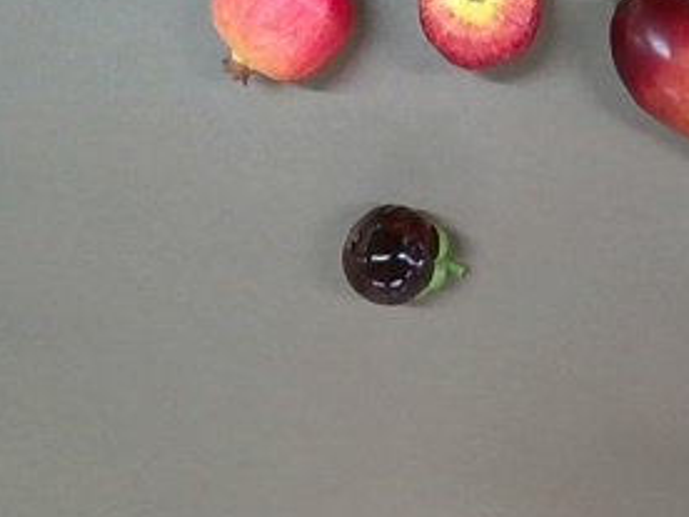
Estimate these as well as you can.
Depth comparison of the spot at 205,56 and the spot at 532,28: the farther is the spot at 205,56.
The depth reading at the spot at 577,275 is 61 centimetres.
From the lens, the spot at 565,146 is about 60 centimetres away.
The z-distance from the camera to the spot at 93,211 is 69 centimetres.
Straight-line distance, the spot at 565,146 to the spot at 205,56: 24 centimetres.
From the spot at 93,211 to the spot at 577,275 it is 33 centimetres.
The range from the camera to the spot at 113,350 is 70 centimetres.
